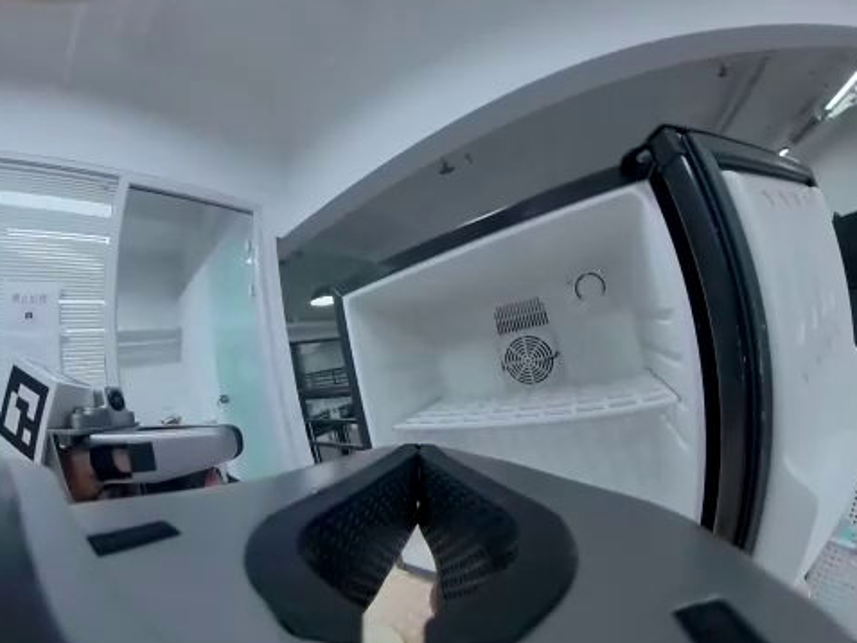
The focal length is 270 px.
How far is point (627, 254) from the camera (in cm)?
27.5
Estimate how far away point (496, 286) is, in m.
0.435
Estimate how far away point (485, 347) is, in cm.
48.2
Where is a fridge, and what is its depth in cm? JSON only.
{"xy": [642, 329], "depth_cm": 30.7}
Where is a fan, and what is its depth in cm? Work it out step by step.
Position in the image: (530, 358)
Endpoints: (516, 380), (542, 339)
Span in the image = √((542 − 516)² + (380 − 339)²) = 49 px
Real span ≈ 8.2 cm
Distance = focal length × real span ÷ span in the image = 270 × 8.2 ÷ 49 = 45.2 cm
